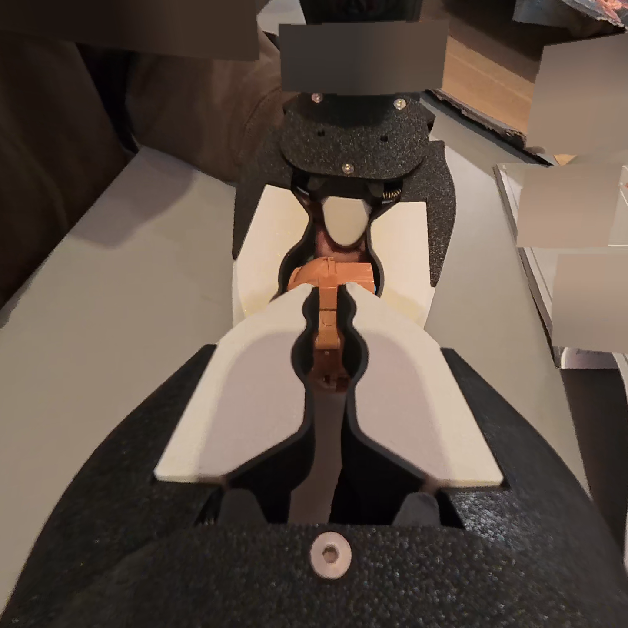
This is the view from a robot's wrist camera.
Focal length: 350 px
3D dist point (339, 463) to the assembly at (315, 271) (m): 0.123
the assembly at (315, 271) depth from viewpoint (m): 0.155
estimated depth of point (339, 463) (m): 0.211
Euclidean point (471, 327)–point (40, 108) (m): 0.335
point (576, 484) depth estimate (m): 0.062
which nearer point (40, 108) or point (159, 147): point (40, 108)
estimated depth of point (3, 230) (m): 0.248
